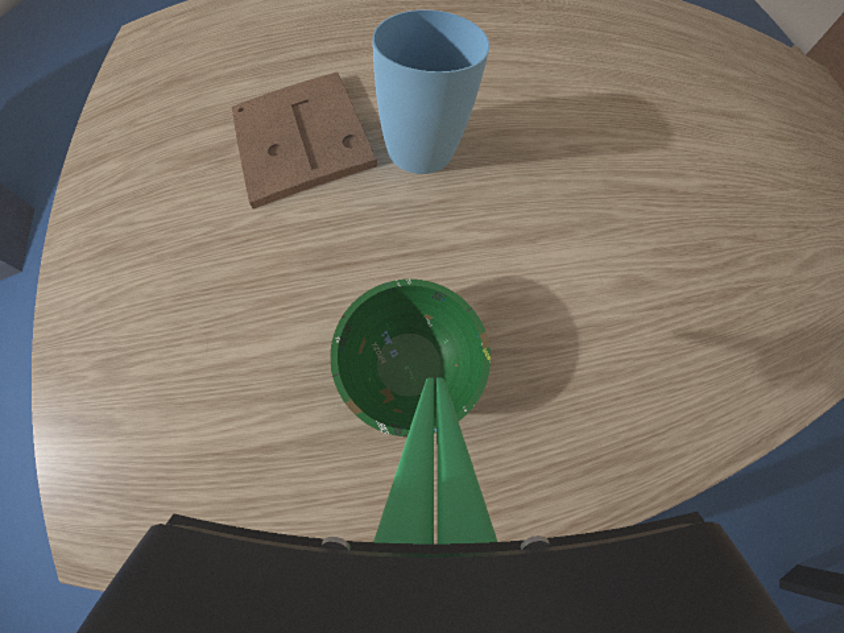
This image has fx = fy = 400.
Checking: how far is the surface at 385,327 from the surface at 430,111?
Approximately 14 cm.
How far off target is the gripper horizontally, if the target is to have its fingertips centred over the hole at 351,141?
Approximately 20 cm.
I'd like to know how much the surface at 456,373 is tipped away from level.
Approximately 52°.
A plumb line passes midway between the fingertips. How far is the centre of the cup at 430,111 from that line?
Approximately 20 cm.
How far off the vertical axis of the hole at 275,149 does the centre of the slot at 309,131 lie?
Approximately 3 cm.
